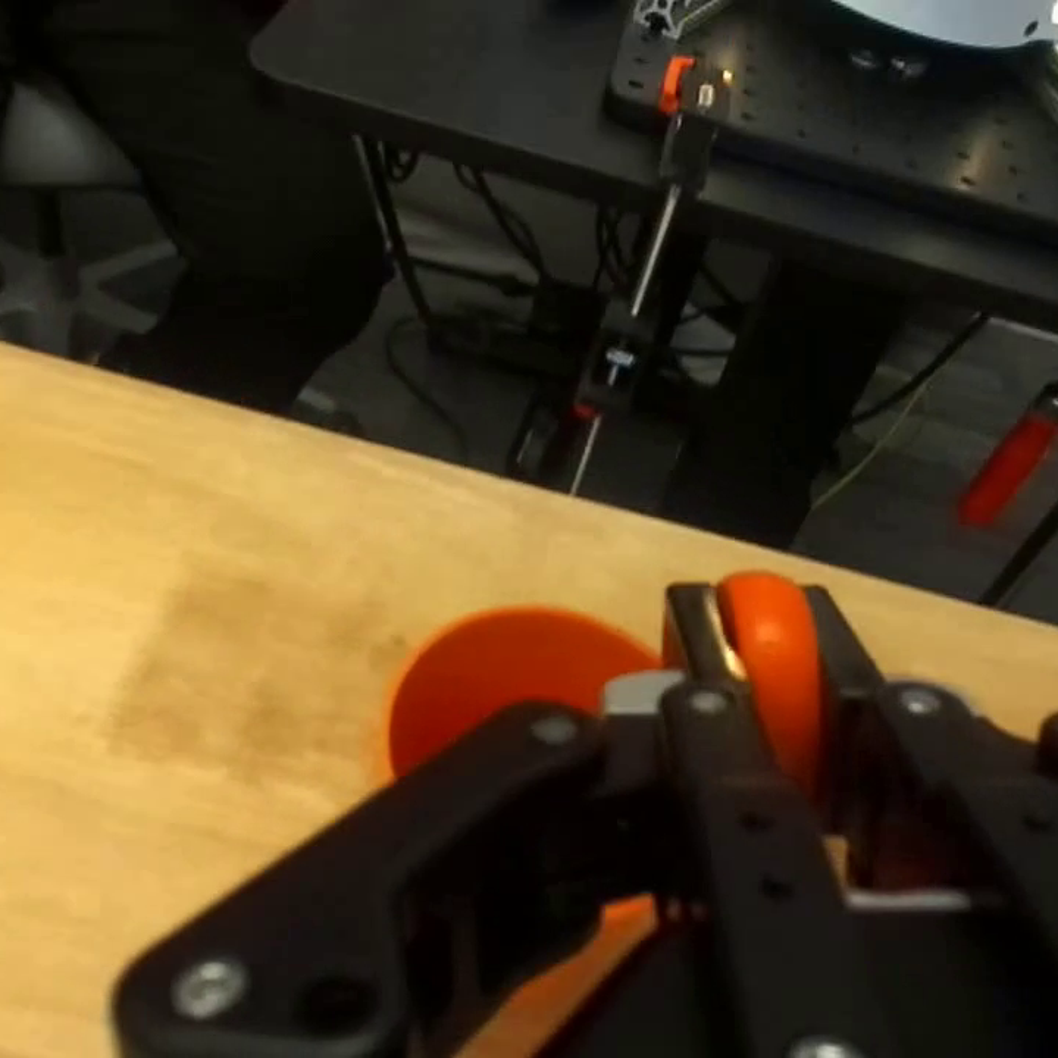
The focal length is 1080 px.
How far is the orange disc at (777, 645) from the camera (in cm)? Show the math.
True size ≈ 2.9 cm
Edges: (749, 571), (819, 754)
Apparent size = sqrt((819 - 749)^2 + (754 - 571)^2) = 196 px
Depth = focal length * true size / apparent size = 1080 * 2.9 / 196 = 16.0 cm
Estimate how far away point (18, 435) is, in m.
0.37
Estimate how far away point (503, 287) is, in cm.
166.8
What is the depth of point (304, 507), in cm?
37.6
